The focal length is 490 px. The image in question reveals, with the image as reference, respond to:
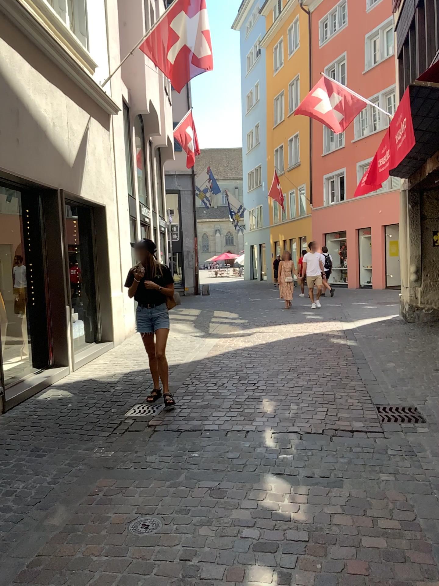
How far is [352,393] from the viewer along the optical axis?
488 cm

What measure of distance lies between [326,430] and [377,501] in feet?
3.81

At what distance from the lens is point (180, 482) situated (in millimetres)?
3078

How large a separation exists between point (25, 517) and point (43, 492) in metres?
0.29

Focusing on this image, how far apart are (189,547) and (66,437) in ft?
6.35

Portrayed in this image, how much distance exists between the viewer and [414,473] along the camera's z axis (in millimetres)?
3100

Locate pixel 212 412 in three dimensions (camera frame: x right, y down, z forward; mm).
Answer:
(-71, 1099, 4449)

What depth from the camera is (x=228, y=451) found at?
3.56 m

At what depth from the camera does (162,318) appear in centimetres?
491

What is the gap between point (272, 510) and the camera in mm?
2678

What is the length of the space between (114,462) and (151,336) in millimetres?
1605

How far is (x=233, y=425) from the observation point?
13.4ft

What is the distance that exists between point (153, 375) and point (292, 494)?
2309 millimetres

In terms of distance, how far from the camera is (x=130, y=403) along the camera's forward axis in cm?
482

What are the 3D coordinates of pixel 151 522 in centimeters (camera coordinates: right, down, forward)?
(-37, 124, 263)

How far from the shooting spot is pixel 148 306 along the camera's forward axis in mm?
4863

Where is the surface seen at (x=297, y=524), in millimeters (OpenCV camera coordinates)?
(398, 1205, 2529)
